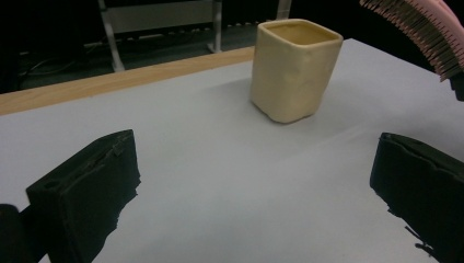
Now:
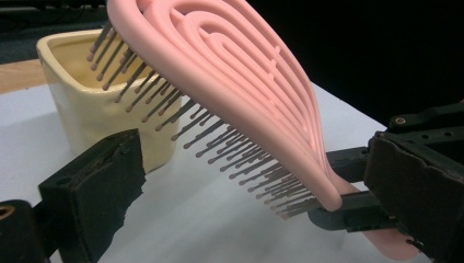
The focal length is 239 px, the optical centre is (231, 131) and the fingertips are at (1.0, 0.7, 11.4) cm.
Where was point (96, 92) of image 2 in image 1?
[305, 46]
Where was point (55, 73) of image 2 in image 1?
[274, 40]
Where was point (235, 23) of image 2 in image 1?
out of view
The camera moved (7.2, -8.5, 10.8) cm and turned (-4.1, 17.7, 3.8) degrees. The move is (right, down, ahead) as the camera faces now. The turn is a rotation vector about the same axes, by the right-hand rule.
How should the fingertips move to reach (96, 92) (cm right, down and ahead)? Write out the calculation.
Same point in image 1: (305, 46)
Lens distortion: small
With the camera's turn undone = (305, 46) rotated by (4.1, -17.7, -3.8) degrees = (224, 28)
Shift in x = 224 - 96 = 128 px
Pixels from centre = 224 - 231 = -7 px
Depth = (focal length × move right - pixels from centre × move ahead) / shift = (239 × 7.2 - (-7) × 10.8) / 128 = (1720.8 - (-75.6)) / 128 = 1796.4 / 128 = 14.0 cm
Right of the camera = (x - centre x) × depth / focal length = (96 - 231) × 14.0 / 239 = -7.9 cm
Down from the camera = (y - centre y) × depth / focal length = (92 - 131) × 14.0 / 239 = -2.3 cm
Offset = (right, down, depth) - fingertips = (-7.9, -2.3, 14.0) - (1.0, 0.7, 11.4) = (-8.9, -3.0, 2.6) cm
Is that point where the fingertips would close? no
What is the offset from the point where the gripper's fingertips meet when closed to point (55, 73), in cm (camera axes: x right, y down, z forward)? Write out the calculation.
Same point in image 1: (274, 40)
Lens distortion: small
With the camera's turn undone = (274, 40) rotated by (4.1, -17.7, -3.8) degrees = (193, 20)
Shift in x = 193 - 55 = 138 px
Pixels from centre = 193 - 231 = -38 px
Depth = (focal length × move right - pixels from centre × move ahead) / shift = (239 × 7.2 - (-38) × 10.8) / 138 = (1720.8 - (-410.4)) / 138 = 2131.2 / 138 = 15.4 cm
Right of the camera ≈ -11.5 cm
Down from the camera ≈ -3.8 cm
Offset = (right, down, depth) - fingertips = (-11.5, -3.8, 15.4) - (1.0, 0.7, 11.4) = (-12.5, -4.5, 4.0) cm
Is that point where the fingertips would close? no
